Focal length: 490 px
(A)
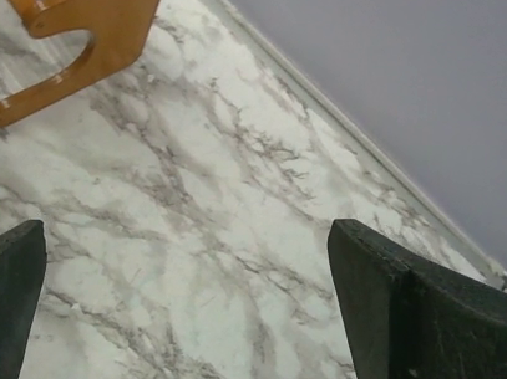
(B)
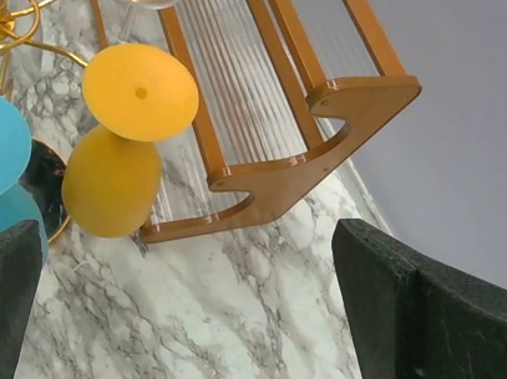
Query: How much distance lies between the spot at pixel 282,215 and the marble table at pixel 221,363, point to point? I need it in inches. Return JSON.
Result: {"answer_in": 8.5}
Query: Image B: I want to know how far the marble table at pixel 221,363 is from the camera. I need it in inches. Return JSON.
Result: {"answer_in": 22.0}
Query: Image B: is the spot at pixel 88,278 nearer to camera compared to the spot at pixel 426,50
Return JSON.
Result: {"answer": true}
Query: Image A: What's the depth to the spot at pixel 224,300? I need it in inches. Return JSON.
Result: {"answer_in": 21.1}
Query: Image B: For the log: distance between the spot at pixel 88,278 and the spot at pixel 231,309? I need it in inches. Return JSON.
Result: {"answer_in": 6.7}
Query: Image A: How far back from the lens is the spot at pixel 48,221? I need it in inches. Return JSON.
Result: {"answer_in": 19.2}
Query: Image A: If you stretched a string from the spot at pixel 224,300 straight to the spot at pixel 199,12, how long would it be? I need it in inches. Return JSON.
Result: {"answer_in": 15.0}
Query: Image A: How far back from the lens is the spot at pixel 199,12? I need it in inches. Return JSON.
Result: {"answer_in": 25.6}
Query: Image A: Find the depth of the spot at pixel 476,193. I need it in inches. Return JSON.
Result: {"answer_in": 25.9}
